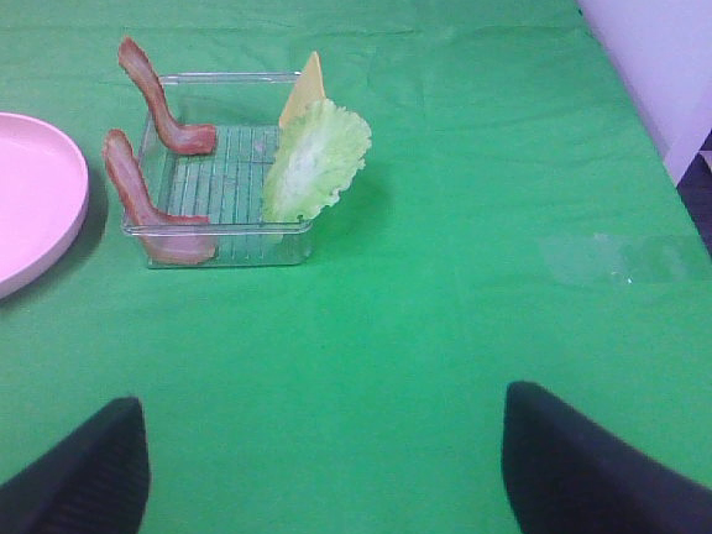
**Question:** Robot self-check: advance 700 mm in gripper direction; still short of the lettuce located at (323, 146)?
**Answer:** No.

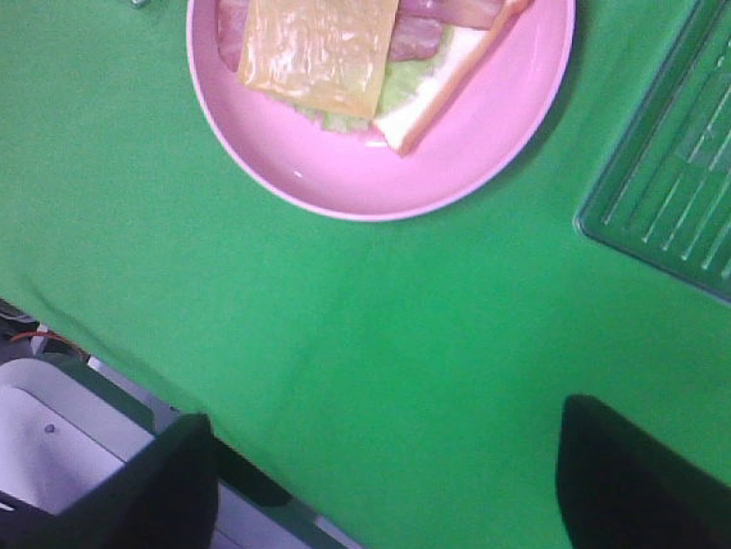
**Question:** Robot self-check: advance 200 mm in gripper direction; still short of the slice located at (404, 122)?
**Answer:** Yes.

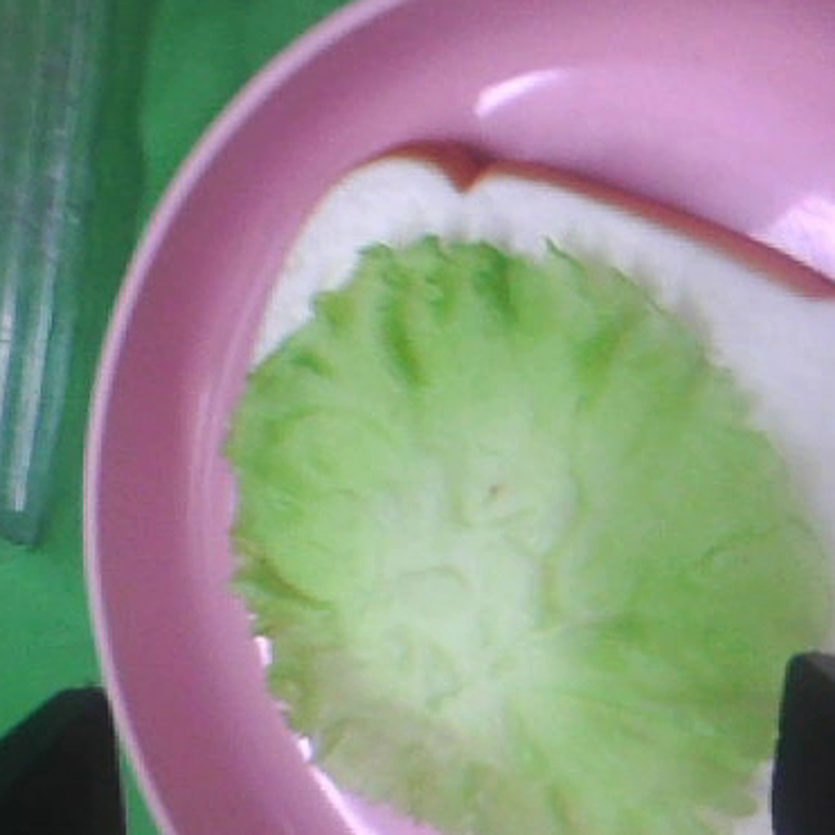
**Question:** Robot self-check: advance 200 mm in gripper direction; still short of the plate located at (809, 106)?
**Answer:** No.

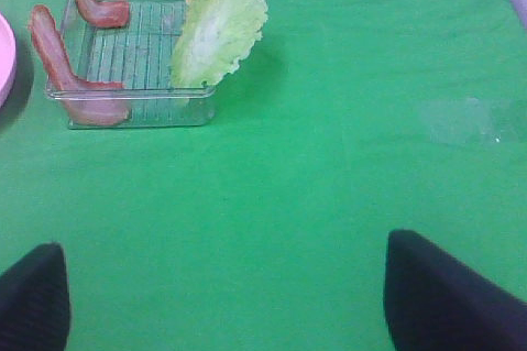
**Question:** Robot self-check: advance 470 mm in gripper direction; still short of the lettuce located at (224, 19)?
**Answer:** No.

